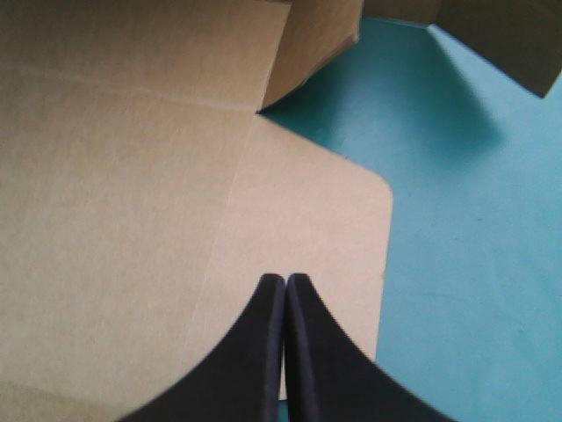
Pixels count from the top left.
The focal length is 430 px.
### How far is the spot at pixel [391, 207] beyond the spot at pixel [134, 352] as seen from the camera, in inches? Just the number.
1.3

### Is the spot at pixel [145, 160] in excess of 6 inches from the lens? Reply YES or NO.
YES

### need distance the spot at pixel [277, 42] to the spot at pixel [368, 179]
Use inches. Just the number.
4.5

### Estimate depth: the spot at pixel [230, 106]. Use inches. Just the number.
10.6

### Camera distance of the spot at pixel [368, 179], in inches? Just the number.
9.8

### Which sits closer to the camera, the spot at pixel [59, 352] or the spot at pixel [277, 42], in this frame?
spot at pixel [59, 352]

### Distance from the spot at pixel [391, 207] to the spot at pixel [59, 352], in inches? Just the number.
7.2

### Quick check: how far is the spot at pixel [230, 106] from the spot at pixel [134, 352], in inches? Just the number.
5.8

